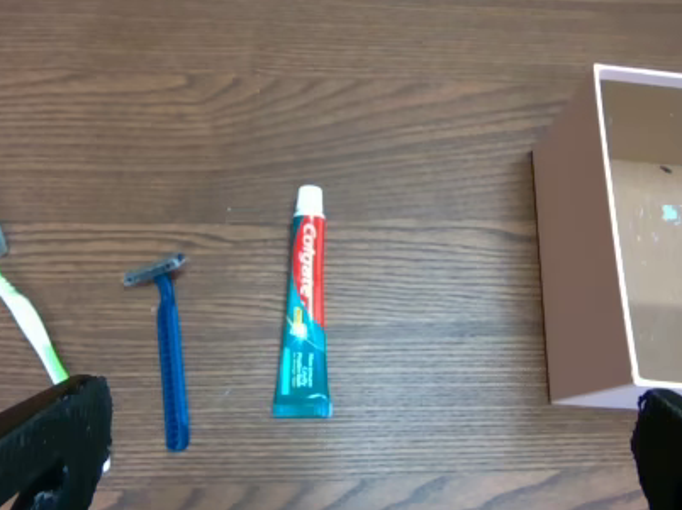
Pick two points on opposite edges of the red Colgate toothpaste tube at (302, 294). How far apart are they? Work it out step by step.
Actual size: about 14.4 cm
Endpoints: (302, 187), (302, 417)
Size in the image = 417 - 187 = 230 px
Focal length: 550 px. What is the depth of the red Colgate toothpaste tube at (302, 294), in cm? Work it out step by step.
Distance = focal length * actual size / size in the image = 550 * 14.4 / 230 = 34.4 cm
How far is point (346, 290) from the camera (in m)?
0.36
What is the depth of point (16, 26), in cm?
41.9
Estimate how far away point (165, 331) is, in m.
0.34
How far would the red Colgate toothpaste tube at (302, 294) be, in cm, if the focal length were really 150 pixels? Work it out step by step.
Distance = focal length * actual size / size in the image = 150 * 14.4 / 230 = 9.4 cm
